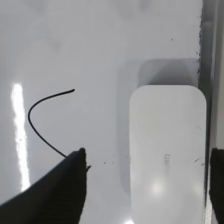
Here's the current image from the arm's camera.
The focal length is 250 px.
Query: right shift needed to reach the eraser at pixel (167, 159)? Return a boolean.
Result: True
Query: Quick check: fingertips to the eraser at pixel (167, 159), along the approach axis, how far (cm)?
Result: 7.1 centimetres.
